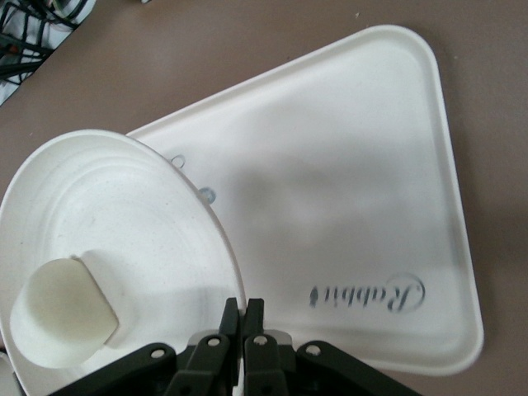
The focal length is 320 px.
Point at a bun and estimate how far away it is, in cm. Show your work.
Location: (65, 313)
Opposite edges: (31, 276), (86, 359)
Span in pixels = √((86 - 31)² + (359 - 276)²) = 100 px
Physical span ≈ 6.1 cm
Depth = focal length × physical span / span in pixels = 320 × 6.1 / 100 = 19.5 cm
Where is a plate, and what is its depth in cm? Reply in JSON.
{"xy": [157, 248], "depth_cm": 19.9}
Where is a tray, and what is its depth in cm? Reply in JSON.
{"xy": [346, 199], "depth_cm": 22.2}
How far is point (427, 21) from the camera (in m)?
0.18
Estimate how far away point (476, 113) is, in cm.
17.7
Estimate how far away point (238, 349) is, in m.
0.13
